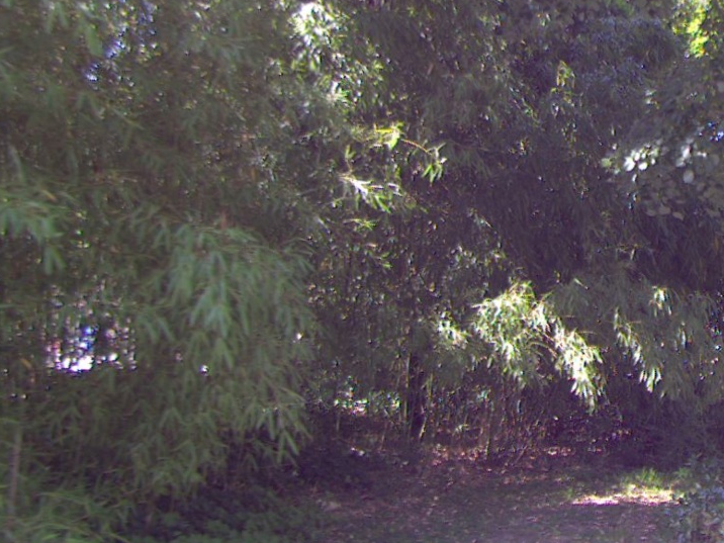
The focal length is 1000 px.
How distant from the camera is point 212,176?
22.6 ft

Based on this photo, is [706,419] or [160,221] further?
[706,419]

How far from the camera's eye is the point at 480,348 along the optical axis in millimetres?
9164

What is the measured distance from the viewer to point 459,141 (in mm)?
10380

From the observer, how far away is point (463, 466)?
9.67 meters

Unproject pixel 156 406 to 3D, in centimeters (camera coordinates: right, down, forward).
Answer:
(-100, 66, 528)

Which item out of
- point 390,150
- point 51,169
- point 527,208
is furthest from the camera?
point 527,208

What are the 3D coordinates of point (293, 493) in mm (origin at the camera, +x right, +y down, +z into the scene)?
(-497, 1607, 7646)

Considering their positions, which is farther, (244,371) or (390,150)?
(390,150)

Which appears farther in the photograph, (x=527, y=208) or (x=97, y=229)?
(x=527, y=208)

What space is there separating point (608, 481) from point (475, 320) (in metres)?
2.15

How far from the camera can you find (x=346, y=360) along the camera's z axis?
825 centimetres

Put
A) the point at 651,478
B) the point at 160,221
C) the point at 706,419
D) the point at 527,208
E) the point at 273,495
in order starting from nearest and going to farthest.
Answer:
the point at 160,221 < the point at 273,495 < the point at 651,478 < the point at 527,208 < the point at 706,419

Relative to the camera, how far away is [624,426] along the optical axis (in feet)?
42.4

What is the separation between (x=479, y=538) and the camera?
632 cm

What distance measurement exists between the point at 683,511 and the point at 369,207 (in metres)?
4.66

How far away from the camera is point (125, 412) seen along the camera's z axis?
585 cm

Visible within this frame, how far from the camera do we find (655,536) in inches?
241

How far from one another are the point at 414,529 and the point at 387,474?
2.11m

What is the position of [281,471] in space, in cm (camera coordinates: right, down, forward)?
(-61, 151, 799)

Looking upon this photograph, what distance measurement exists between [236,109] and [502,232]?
145 inches

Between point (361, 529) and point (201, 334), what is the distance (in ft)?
6.68

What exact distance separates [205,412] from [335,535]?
5.14 ft
